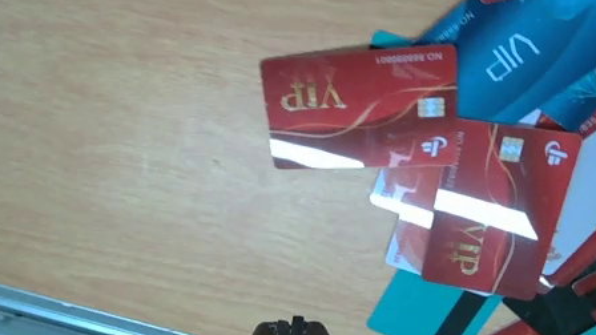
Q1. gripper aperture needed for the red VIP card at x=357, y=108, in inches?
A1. 2.1 inches

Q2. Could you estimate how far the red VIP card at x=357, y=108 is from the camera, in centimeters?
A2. 23.4 centimeters

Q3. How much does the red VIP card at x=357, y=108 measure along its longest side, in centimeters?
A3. 8.4 centimeters

